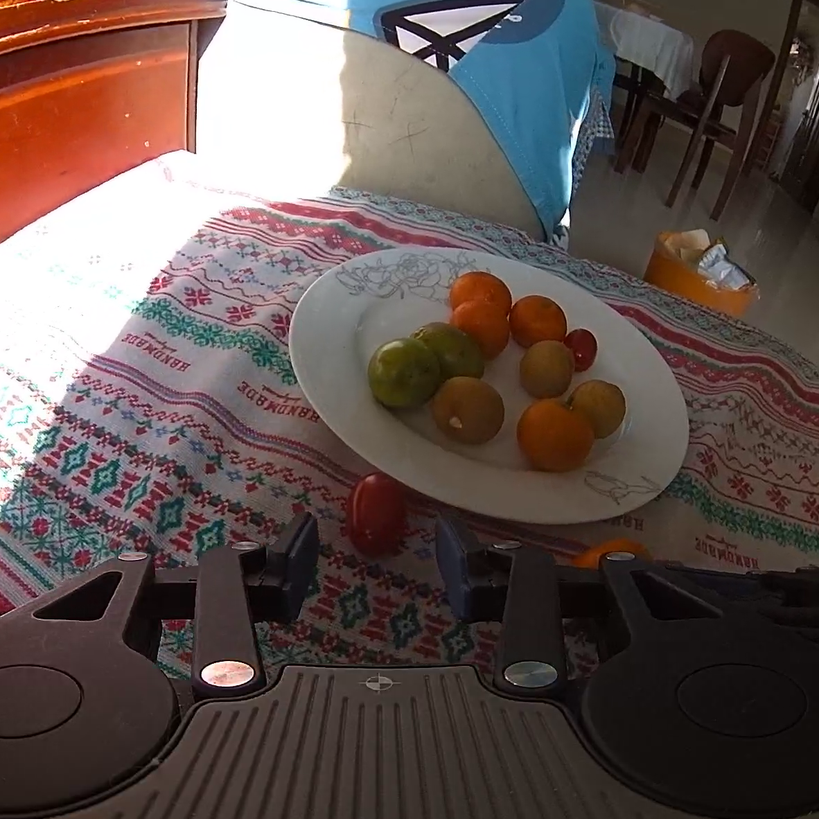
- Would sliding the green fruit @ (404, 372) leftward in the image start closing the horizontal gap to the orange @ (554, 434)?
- no
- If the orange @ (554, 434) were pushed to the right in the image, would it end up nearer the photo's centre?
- no
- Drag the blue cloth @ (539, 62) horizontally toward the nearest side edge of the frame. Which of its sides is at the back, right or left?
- left
